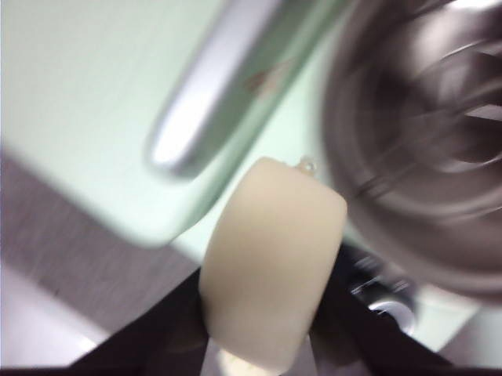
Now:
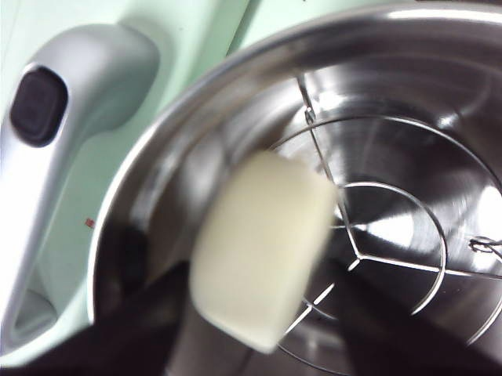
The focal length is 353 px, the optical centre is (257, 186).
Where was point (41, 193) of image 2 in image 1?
[261, 15]
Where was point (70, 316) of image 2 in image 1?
[210, 169]
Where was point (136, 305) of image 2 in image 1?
on the gripper
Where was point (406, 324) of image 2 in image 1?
on the gripper
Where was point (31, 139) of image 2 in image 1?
out of view
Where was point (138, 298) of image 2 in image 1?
on the gripper
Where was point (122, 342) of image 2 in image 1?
on the gripper
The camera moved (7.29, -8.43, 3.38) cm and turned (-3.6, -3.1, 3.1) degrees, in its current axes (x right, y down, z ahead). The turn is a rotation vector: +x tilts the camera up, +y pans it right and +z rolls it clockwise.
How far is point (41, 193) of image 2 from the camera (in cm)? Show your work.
Match in image 1: (261, 15)
Lens distortion: small
With the camera's turn undone = (261, 15) rotated by (3.6, 3.1, -3.1) degrees = (270, -14)
Parallax in x = 270 - 41 = 229 px
Pixels from centre = 270 - 257 = 13 px
Depth = (focal length · move right - pixels from centre · move ahead) / parallax = (353 · 7.29 - 13 · 3.38) / 229 = (2573.37 - 43.94) / 229 = 2529.43 / 229 = 11.0 cm
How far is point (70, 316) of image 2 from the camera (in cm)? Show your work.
Match in image 1: (210, 169)
Lens distortion: small
With the camera's turn undone = (210, 169) rotated by (3.6, 3.1, -3.1) degrees = (228, 149)
Parallax in y = 149 - 316 = -167 px
Pixels from centre = 149 - 186 = -37 px
Depth = (focal length · move down - pixels from centre · move ahead) / parallax = (353 · (-8.43) - (-37) · 3.38) / (-167) = (-2975.79 - (-125.06)) / (-167) = -2850.73 / (-167) = 17.1 cm
